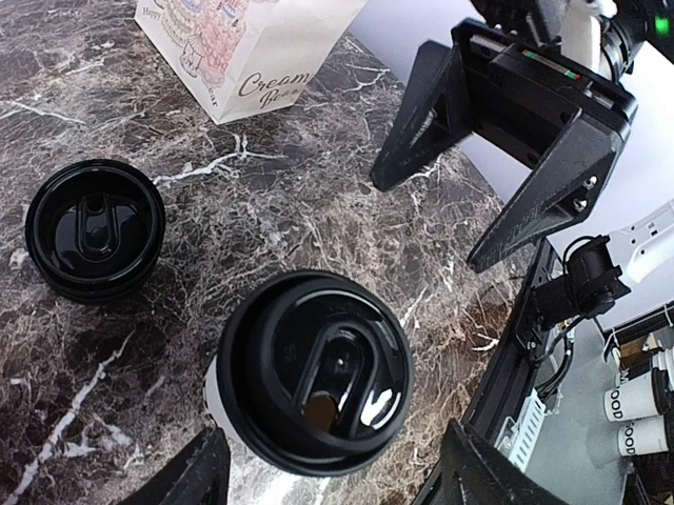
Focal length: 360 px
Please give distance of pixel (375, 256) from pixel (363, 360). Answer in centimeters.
about 21.6 centimeters

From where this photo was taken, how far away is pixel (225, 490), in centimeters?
about 7.9 centimeters

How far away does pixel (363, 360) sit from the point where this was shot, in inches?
about 5.4 inches

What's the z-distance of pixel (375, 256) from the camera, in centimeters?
about 34.8 centimeters

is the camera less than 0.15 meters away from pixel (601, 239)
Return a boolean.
false

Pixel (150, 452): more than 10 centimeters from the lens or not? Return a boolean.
true

